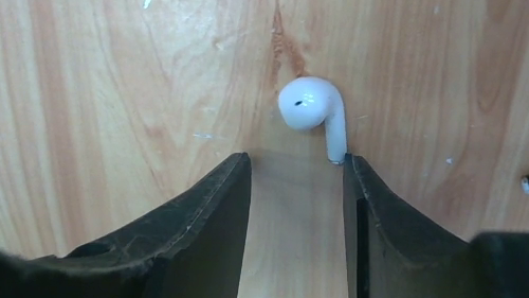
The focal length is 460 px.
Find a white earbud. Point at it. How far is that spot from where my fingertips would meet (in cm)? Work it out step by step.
Where the fingertips would meet: at (290, 169), depth ≈ 14.9 cm
White earbud: at (311, 105), depth ≈ 13.9 cm
Forward = object depth - fingertip depth = 13.9 - 14.9 = -1.0 cm
Right of the fingertips ≈ 0.7 cm
Down from the fingertips ≈ -2.1 cm
Straight-line distance = sqrt(forward^2 + right^2 + down^2) = sqrt((-1.0)^2 + 0.7^2 + (-2.1)^2) = 2.4 cm
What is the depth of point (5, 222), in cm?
17.3
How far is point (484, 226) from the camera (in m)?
0.158
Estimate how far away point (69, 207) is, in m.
0.168
